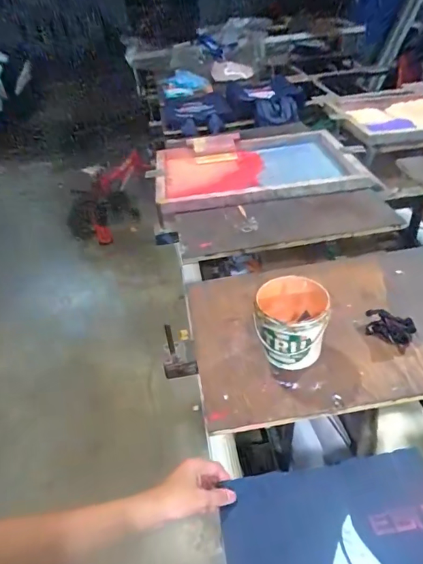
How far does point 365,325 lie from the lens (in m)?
0.841

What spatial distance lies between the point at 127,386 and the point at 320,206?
1.500m

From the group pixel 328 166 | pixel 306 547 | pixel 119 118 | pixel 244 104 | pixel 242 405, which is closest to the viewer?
pixel 306 547

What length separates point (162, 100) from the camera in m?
2.616

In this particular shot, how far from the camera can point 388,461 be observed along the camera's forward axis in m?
0.606

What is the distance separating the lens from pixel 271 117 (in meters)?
2.258

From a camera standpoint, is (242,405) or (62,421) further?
(62,421)

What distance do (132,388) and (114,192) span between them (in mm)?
1321

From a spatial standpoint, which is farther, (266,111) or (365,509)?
(266,111)

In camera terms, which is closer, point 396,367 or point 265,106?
point 396,367

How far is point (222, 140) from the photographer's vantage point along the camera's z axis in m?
1.642

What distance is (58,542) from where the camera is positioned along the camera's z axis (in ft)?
1.516

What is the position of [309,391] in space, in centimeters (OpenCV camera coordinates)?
(16.8, 18.9, 72.4)

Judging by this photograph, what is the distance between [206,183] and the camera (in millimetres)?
1623

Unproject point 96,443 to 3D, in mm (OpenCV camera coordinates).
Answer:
(-619, 867, 2256)

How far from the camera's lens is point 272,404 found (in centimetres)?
71.2

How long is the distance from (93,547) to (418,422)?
1.074m

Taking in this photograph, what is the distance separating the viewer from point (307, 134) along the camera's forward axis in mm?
1707

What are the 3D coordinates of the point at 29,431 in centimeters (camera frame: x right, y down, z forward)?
(-98.5, 80.6, 227.0)

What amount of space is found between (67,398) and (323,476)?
2007 millimetres

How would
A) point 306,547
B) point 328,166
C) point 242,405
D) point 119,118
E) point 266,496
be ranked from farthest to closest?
point 119,118 > point 328,166 > point 242,405 > point 266,496 > point 306,547

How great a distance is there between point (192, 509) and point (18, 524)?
0.658 feet

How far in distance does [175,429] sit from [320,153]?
149.3 cm
